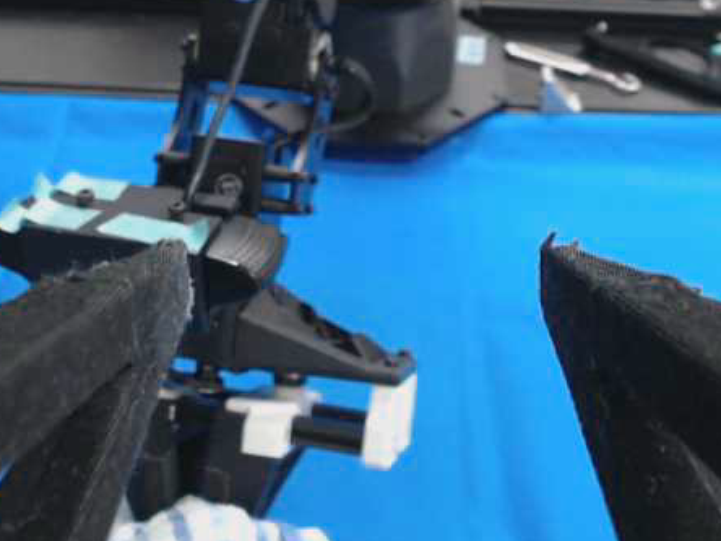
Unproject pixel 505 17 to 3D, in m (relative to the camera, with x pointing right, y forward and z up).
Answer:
(0.123, 0.870, 0.215)

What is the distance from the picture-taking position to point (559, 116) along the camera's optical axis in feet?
2.381

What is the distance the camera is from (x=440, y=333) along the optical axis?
0.564 meters

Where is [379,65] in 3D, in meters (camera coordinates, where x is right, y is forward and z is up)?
(0.012, 0.679, 0.135)

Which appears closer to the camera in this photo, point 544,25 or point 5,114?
point 5,114

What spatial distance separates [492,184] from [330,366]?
1.181 feet

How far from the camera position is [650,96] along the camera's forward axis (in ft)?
2.581

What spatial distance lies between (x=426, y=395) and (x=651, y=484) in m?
0.401

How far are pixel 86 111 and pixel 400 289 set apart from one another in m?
0.275

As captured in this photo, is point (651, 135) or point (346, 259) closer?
point (346, 259)

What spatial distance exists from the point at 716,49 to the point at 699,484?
31.16 inches

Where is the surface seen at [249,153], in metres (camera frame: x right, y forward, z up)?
(-0.040, 0.367, 0.042)

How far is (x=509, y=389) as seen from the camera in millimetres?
534

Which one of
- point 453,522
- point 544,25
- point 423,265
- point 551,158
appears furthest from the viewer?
point 544,25

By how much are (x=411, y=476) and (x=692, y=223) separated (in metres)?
0.276

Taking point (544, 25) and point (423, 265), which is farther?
point (544, 25)

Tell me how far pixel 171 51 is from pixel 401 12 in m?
0.231

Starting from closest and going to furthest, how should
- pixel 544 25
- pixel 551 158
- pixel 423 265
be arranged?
1. pixel 423 265
2. pixel 551 158
3. pixel 544 25

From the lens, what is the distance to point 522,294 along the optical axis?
59.1 centimetres

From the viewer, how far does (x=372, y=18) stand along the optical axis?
658 millimetres

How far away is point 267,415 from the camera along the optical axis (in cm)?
35.1

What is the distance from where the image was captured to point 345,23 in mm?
662

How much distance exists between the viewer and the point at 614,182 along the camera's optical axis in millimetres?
681
